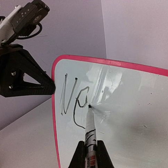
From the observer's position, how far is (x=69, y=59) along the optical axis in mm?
150

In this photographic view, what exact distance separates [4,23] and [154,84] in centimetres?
19.1

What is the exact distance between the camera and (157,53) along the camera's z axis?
1.432 ft

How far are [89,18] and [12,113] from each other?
551 millimetres

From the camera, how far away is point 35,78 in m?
0.163

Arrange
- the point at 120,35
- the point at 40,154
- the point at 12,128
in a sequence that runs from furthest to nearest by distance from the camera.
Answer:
the point at 120,35
the point at 12,128
the point at 40,154

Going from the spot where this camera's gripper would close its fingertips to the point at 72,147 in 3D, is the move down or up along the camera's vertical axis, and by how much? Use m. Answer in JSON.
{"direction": "down", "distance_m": 0.057}

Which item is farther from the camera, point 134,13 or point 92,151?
point 134,13

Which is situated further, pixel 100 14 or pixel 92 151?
pixel 100 14

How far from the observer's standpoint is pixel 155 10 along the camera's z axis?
0.349 meters

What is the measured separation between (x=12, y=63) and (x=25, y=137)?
1.097 ft

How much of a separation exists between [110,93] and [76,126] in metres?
0.077

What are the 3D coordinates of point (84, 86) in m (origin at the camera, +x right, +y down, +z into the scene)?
(0.001, 0.003, 0.145)

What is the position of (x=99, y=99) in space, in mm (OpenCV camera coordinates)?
(18, 18, 136)

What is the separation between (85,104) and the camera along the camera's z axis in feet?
0.490

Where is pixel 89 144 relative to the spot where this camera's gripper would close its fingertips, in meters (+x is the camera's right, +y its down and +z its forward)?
(-0.004, -0.003, -0.004)

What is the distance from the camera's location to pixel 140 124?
0.111 meters

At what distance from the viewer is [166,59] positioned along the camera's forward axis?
0.417 meters

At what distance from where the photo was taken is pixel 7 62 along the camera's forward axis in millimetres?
138

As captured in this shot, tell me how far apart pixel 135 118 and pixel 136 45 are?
1.589 ft

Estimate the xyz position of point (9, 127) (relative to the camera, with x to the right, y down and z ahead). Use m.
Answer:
(-0.307, 0.177, 0.412)

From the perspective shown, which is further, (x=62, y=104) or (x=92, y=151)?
(x=62, y=104)

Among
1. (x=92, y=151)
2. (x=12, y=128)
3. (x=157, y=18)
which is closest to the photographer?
(x=92, y=151)

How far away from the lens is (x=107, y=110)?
13.2 centimetres

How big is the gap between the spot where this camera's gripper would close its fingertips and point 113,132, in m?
0.048

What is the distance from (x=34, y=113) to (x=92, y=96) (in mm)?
398

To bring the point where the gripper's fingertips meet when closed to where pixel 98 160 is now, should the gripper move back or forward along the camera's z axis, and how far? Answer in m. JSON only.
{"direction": "back", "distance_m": 0.024}
